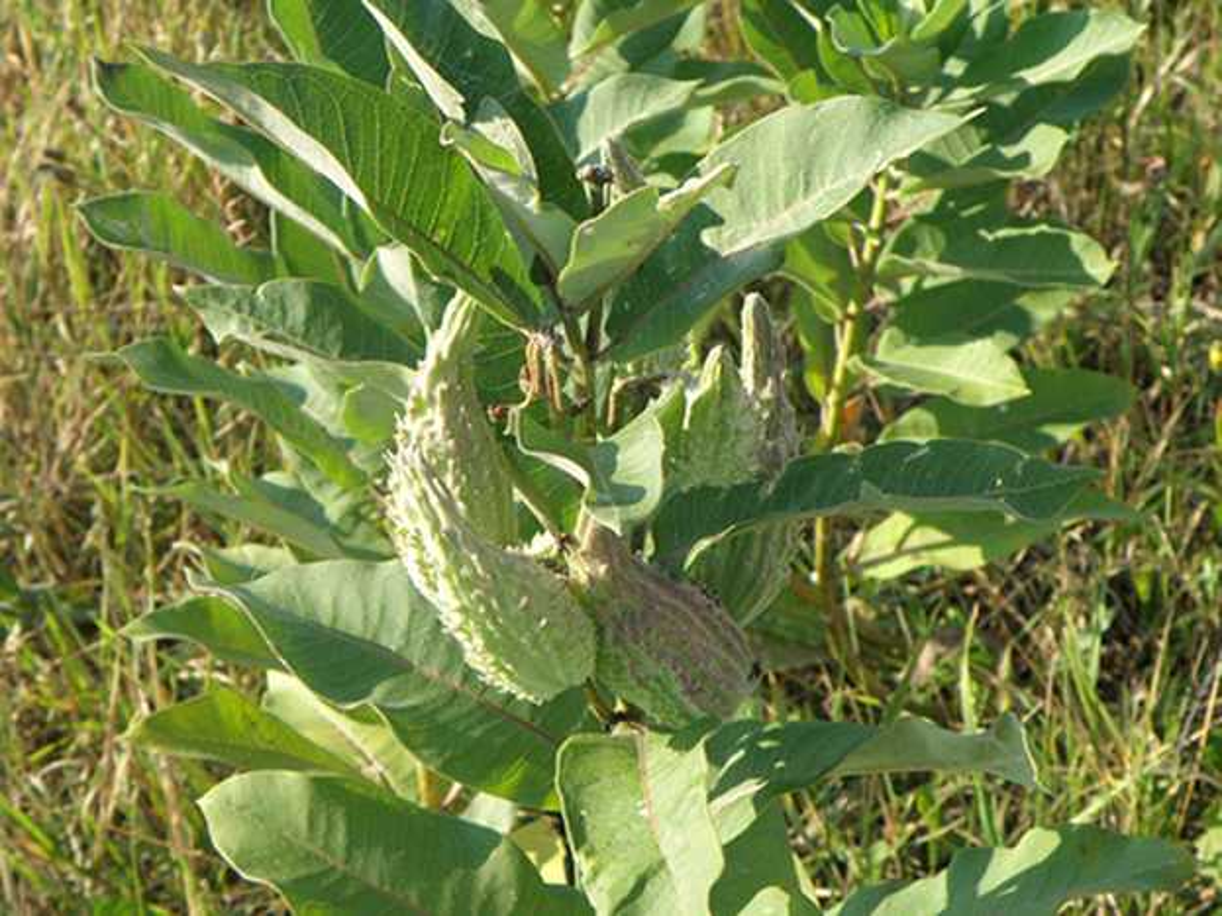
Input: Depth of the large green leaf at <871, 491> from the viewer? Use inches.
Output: Somewhere near 18.9 in.
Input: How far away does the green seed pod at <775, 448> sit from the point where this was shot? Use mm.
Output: It's 507 mm away.
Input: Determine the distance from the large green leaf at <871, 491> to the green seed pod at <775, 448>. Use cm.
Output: Estimated: 3.8 cm.
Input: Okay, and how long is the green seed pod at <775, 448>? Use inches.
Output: Somewhere around 3.7 in.
